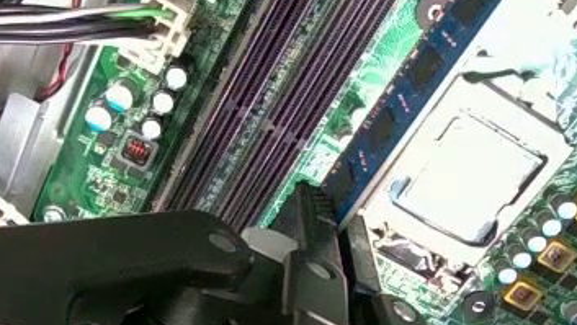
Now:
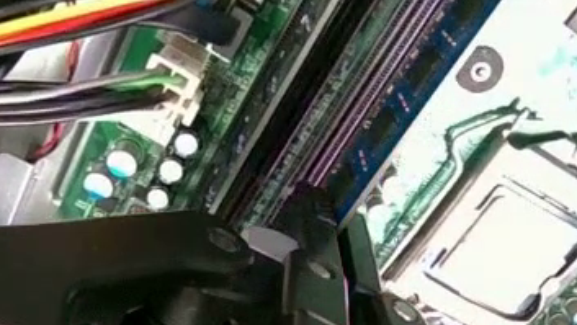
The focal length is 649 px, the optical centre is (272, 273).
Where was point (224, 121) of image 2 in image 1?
[210, 60]
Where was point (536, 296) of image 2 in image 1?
[494, 223]
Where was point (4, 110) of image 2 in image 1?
[21, 29]
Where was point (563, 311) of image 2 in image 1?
[519, 239]
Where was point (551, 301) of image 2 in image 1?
[508, 230]
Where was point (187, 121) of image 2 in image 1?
[176, 53]
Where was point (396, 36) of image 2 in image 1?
out of view
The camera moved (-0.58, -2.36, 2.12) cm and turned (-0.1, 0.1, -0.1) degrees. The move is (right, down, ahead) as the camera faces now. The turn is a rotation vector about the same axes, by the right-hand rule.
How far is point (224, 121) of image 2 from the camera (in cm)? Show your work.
Same point in image 1: (210, 60)
Lens distortion: small
Corrected for the turn = (210, 60) rotated by (0.1, -0.1, 0.1) degrees = (209, 59)
Parallax in y = 59 − 121 = -62 px
Pixels from centre = 59 − 273 = -214 px
Depth = (focal length × move down − pixels from centre × move ahead) ÷ parallax = (649 × (-2.36) − (-214) × 2.12) ÷ (-62) = (-1531.64 − (-453.68)) ÷ (-62) = -1077.96 ÷ (-62) = 17.4 cm
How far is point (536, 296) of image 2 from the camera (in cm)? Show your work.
Same point in image 1: (494, 223)
Lens distortion: small
Corrected for the turn = (494, 223) rotated by (0.1, -0.1, 0.1) degrees = (493, 222)
Parallax in y = 222 − 296 = -74 px
Pixels from centre = 222 − 273 = -51 px
Depth = (focal length × move down − pixels from centre × move ahead) ÷ parallax = (649 × (-2.36) − (-51) × 2.12) ÷ (-74) = (-1531.64 − (-108.12)) ÷ (-74) = -1423.52 ÷ (-74) = 19.2 cm
